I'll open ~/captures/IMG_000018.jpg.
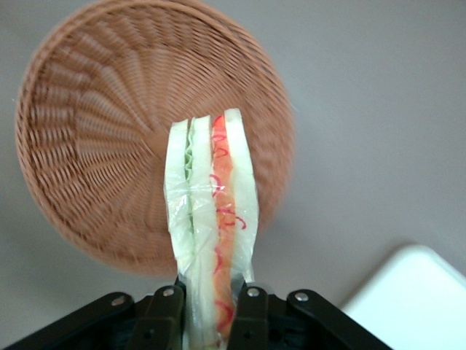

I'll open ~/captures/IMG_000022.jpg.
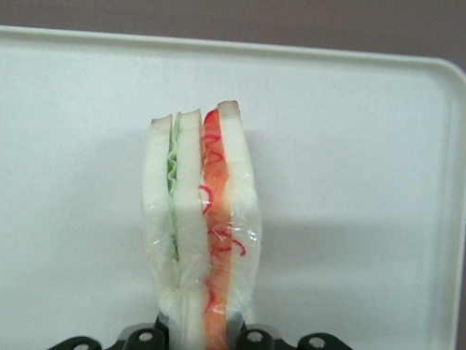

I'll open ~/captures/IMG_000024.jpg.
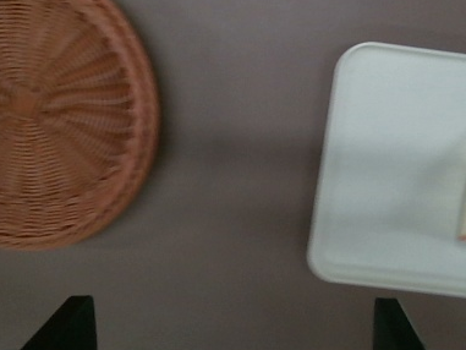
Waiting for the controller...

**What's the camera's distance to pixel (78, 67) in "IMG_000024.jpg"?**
about 50.0 centimeters

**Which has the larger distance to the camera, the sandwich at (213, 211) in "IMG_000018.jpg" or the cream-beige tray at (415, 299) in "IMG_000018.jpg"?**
the cream-beige tray

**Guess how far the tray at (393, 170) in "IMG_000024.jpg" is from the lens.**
about 50.6 centimeters

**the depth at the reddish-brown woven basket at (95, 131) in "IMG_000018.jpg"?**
about 33.5 centimeters

